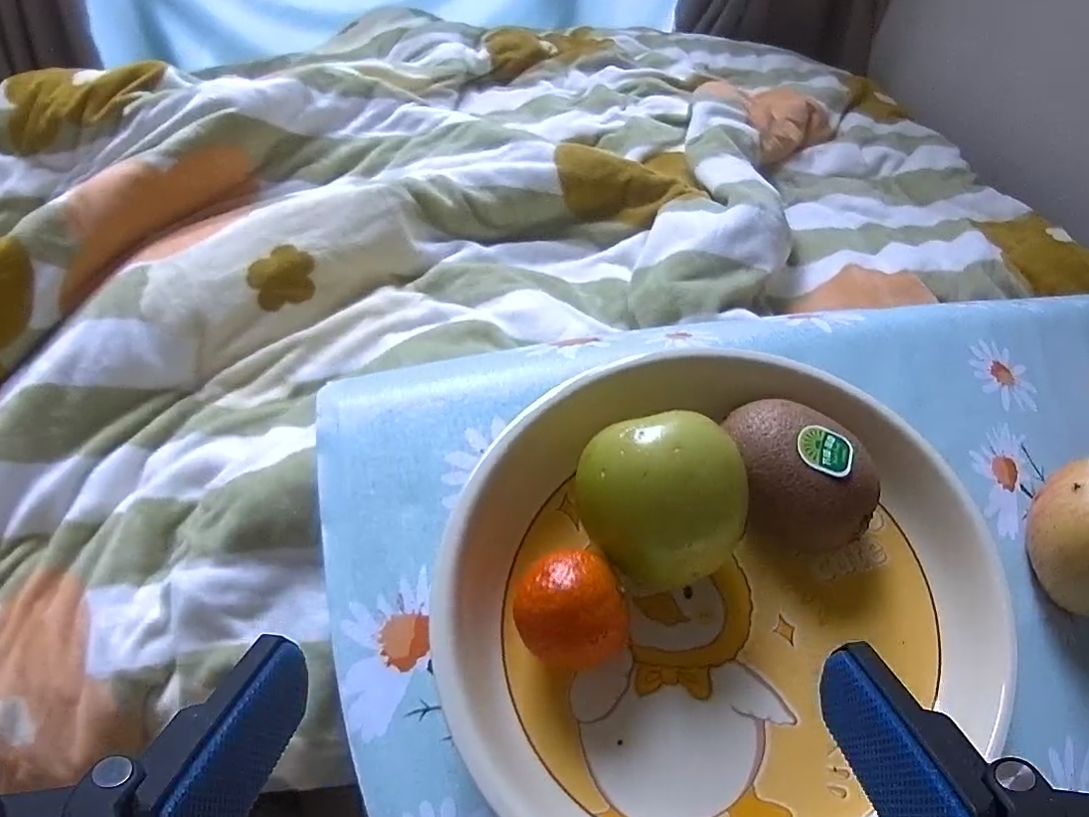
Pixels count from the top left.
Which direction, right or left as seen in the image, should the small mandarin at pixel (568, 606) be nudged to get it closer to the kiwi?
=> right
If a spotlight crossed the photo starting at the left edge, would it light the kiwi after or before lighting the centre?
=> after
